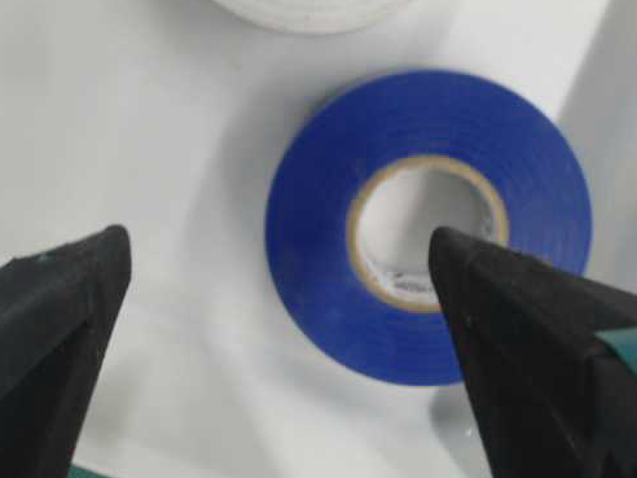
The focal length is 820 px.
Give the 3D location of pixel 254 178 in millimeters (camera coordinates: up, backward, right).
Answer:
(16, -215, -16)

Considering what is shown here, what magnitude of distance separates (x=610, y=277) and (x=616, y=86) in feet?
0.158

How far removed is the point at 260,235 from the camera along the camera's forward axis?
0.218 metres

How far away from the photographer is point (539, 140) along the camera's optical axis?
0.190 m

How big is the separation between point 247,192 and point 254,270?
0.021 m

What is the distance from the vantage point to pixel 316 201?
196 mm

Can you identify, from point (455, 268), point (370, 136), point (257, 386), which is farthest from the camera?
point (257, 386)

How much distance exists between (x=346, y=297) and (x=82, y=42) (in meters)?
0.091

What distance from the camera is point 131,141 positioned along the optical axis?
21.1 centimetres

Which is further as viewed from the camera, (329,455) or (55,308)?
(329,455)

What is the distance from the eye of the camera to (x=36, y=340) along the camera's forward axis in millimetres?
115

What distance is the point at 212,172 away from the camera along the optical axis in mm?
214

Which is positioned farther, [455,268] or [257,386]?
[257,386]

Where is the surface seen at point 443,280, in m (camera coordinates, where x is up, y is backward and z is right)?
(-0.008, -0.161, 0.024)

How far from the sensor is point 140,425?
19.2 cm

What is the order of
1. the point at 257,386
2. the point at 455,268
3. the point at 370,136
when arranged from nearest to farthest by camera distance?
the point at 455,268
the point at 370,136
the point at 257,386

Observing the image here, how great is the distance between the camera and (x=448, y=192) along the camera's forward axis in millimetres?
217

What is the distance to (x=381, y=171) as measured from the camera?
0.193m

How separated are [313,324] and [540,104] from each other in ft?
0.261

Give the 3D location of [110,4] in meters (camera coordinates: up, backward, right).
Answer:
(0.058, -0.203, -0.051)

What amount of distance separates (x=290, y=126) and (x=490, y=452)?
0.335ft

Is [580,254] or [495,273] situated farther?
[580,254]

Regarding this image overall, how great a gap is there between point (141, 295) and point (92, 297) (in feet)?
0.263
